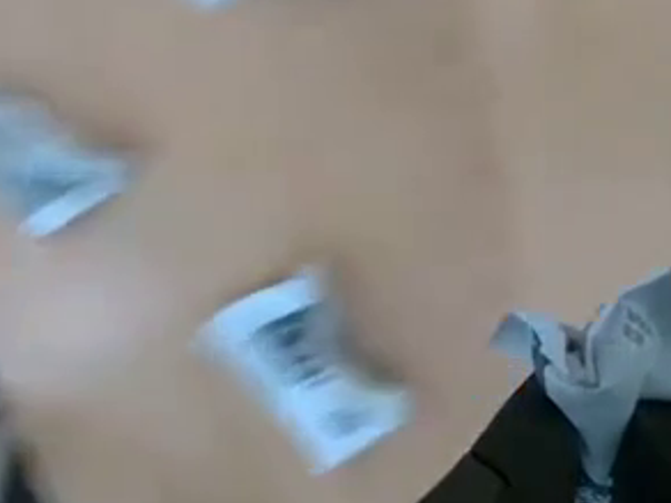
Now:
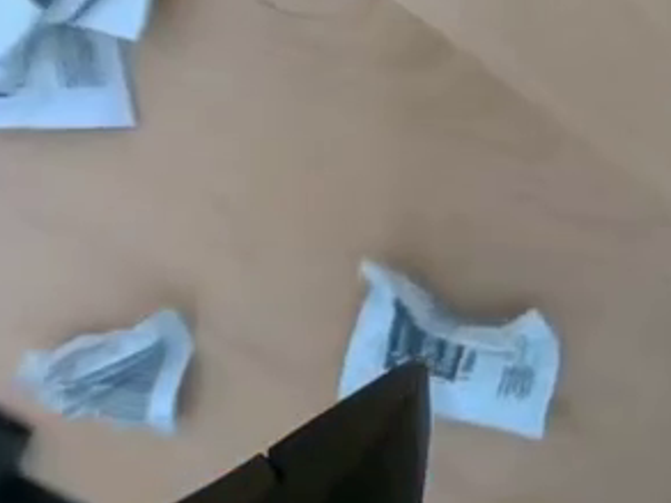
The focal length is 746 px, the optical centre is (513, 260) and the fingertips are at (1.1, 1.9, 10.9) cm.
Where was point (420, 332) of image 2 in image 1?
[301, 338]
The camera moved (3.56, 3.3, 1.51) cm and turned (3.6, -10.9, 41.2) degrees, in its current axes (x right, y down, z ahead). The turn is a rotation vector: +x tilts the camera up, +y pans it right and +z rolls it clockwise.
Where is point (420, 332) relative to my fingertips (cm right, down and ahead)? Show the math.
Match in image 1: (301, 338)
Lens distortion: small
Without the rotation = (301, 338) rotated by (-3.6, 10.9, -41.2) degrees = (552, 450)
Parallax in x = 552 - 420 = 132 px
Pixels from centre = 552 - 513 = 39 px
Depth = (focal length * move right - pixels from centre * move ahead) / parallax = (746 * 3.56 - 39 * 1.51) / 132 = (2655.76 - 58.89) / 132 = 2596.87 / 132 = 19.7 cm
Right of the camera = (x - centre x) * depth / focal length = (420 - 513) * 19.7 / 746 = -2.5 cm
Down from the camera = (y - centre y) * depth / focal length = (332 - 260) * 19.7 / 746 = 1.9 cm
From the fingertips = (right, down, depth) - fingertips = (-2.5, 1.9, 19.7) - (1.1, 1.9, 10.9) = (-3.6, 0.0, 8.8) cm
Would the fingertips close on that exact spot? no
